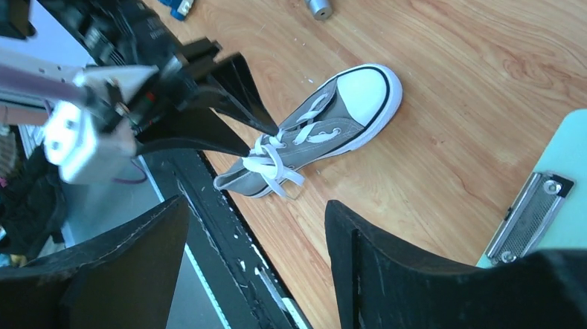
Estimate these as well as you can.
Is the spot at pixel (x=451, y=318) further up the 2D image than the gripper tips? no
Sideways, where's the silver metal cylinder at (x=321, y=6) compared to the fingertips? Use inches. right: 2.8 inches
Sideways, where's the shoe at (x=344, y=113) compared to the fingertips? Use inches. right: 3.5 inches
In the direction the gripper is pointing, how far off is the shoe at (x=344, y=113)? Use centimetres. ~18.8 centimetres
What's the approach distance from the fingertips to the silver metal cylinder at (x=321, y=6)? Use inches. ~13.2 inches
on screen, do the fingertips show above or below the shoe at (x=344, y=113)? below
